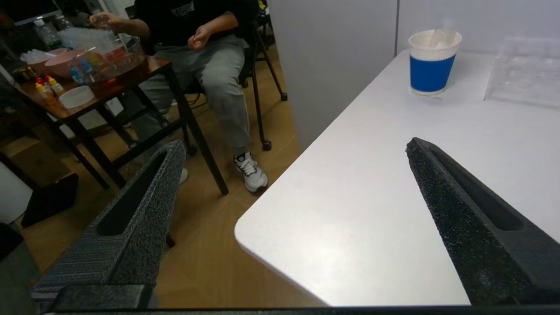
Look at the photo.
**Question:** Pixel (x=406, y=98) and pixel (x=308, y=80): which one is nearer to the camera?
**Answer:** pixel (x=406, y=98)

**Question:** How far is pixel (x=479, y=87) from where the picture was taken?
**Answer:** 20in

**Question:** distance camera pixel (x=175, y=227)
**Answer:** 56in

**Question:** Estimate depth: pixel (x=211, y=295).
**Answer:** 44in

**Question:** How much distance separates the camera from pixel (x=531, y=140)?
**Answer:** 15in

**Question:** How much distance separates the camera from pixel (x=78, y=164)?
**Answer:** 81in

